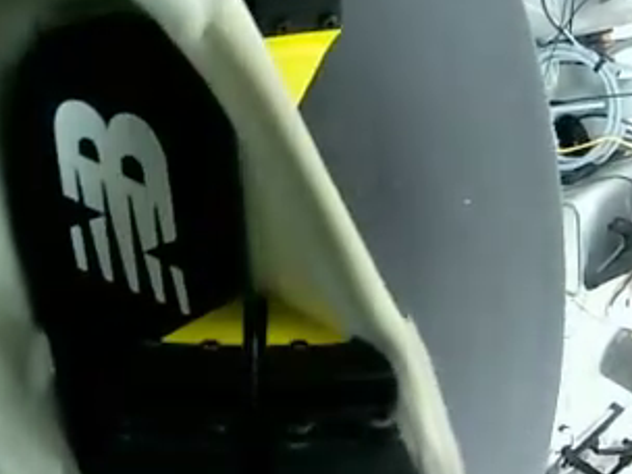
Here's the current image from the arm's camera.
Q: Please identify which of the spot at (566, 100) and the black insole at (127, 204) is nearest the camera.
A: the black insole at (127, 204)
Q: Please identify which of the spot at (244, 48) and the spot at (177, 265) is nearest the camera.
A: the spot at (244, 48)
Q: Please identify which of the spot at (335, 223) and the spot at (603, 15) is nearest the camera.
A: the spot at (335, 223)
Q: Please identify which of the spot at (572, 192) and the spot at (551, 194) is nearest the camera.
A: the spot at (551, 194)
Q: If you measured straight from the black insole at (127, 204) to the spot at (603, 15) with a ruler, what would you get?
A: 101.1 cm
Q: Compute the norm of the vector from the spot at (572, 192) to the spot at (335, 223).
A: 93.3 cm
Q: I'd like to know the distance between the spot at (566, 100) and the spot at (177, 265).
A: 101.7 cm
